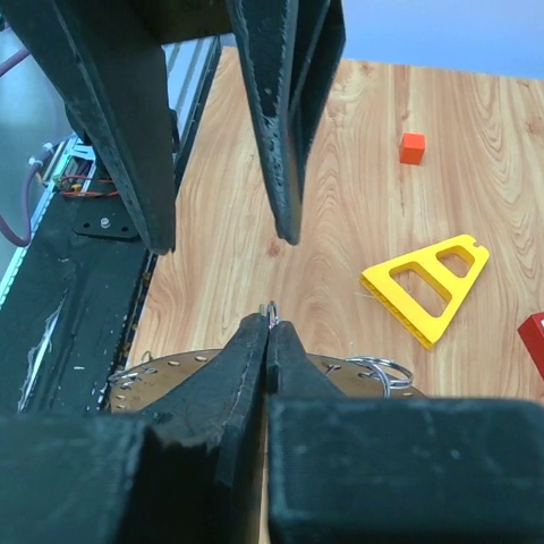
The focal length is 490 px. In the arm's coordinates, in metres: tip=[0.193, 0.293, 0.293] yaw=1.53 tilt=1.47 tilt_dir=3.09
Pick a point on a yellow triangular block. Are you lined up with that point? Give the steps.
Yellow triangular block: at (426, 325)
Where the gripper would land if lowered vertically: (253, 492)
Error right in the picture ≈ 0.152 m
Error up in the picture ≈ 0.141 m
Picture right, in the arm's axes = (cos(yaw), sin(yaw)) = (cos(1.53), sin(1.53)) = (0.041, 0.999)
Picture up, in the arm's axes = (-sin(yaw), cos(yaw)) = (-0.999, 0.041)
Move = error right * picture right + error up * picture up = 0.152 * (0.041, 0.999) + 0.141 * (-0.999, 0.041) = (-0.135, 0.158) m
Goal = tip + move = (0.193, 0.293) + (-0.135, 0.158) = (0.058, 0.451) m
Length of the move = sqrt((-0.135)^2 + 0.158^2) = 0.208 m
Lined up (within 0.02 m)? 0.208 >= 0.02, so no
